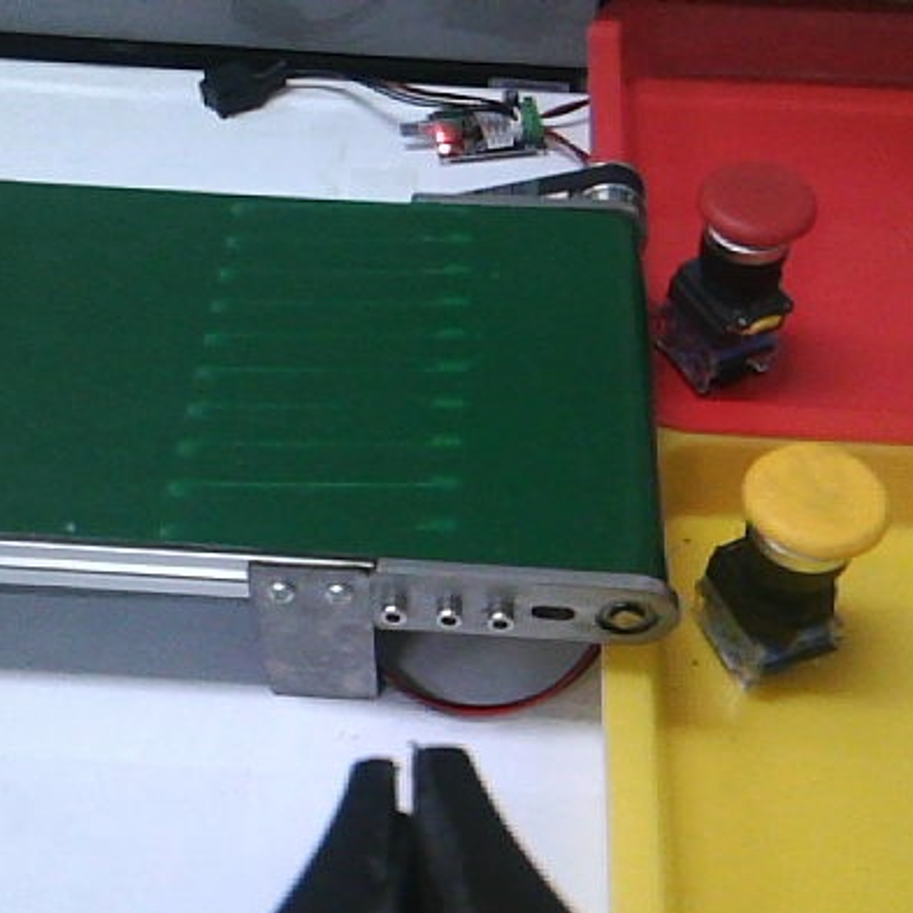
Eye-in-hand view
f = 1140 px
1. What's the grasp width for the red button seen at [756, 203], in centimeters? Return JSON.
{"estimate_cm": 3.7}
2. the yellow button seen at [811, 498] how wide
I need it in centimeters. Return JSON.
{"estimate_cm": 3.6}
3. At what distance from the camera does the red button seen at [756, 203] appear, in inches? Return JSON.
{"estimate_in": 14.7}
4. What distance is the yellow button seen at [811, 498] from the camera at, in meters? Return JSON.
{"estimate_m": 0.305}
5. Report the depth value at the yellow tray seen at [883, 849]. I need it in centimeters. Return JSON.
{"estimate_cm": 32.6}
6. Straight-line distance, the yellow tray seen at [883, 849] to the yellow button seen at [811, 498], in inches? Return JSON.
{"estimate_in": 4.1}
